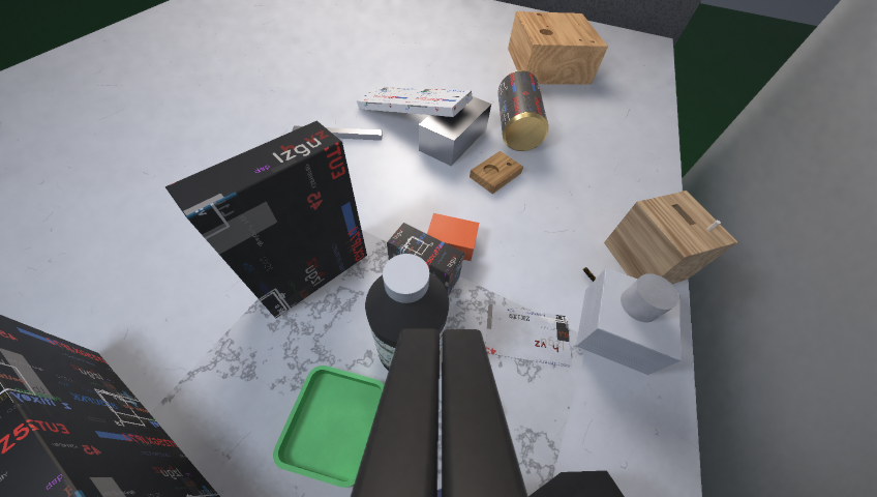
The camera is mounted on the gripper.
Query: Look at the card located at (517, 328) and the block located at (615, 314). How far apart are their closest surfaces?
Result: around 6 mm
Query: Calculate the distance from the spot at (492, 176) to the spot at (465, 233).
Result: around 119 mm
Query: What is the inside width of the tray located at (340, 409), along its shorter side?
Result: around 65 mm
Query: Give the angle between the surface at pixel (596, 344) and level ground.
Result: around 90 degrees
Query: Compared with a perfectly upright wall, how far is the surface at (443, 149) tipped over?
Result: around 0 degrees
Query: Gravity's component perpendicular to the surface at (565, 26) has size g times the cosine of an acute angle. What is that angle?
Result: around 0 degrees
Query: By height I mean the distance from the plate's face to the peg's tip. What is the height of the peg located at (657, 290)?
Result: around 28 mm
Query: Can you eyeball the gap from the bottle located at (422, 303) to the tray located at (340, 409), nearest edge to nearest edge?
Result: around 14 mm
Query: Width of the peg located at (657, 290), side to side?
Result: around 35 mm
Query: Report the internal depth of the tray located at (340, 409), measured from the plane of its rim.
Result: around 13 mm
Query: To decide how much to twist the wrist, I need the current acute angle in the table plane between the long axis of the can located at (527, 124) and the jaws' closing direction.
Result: around 88 degrees
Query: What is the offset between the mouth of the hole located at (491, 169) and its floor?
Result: around 5 mm
